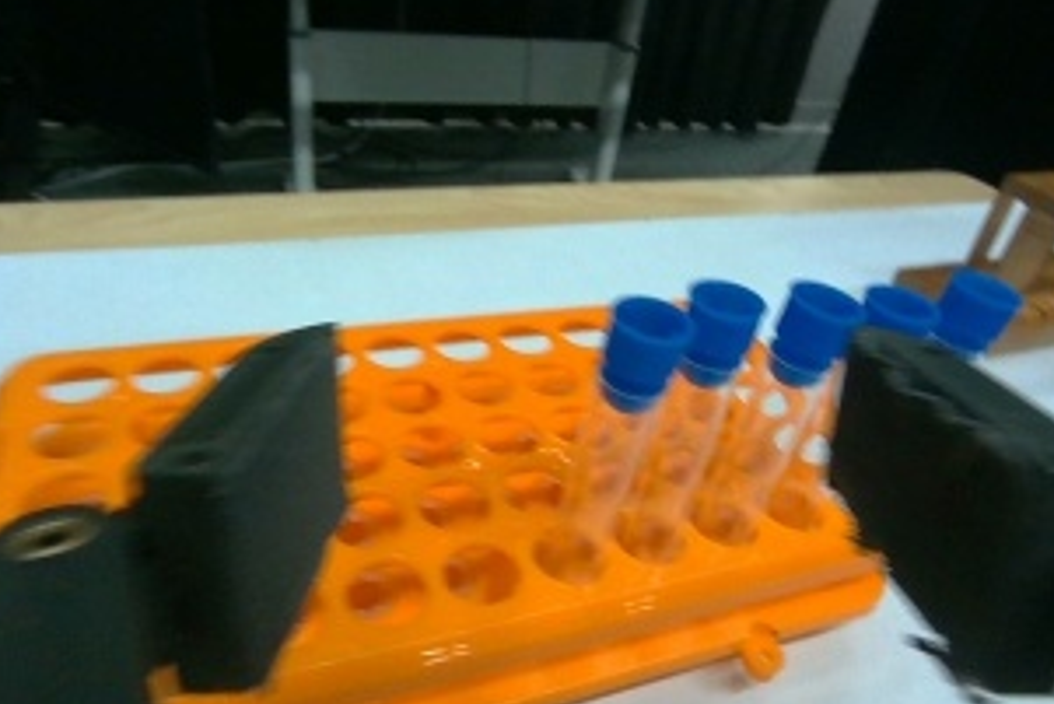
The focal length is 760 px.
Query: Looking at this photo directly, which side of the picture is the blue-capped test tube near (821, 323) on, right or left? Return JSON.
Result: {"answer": "right"}
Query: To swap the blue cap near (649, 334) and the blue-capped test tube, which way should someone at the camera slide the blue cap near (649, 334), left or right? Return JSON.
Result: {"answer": "right"}
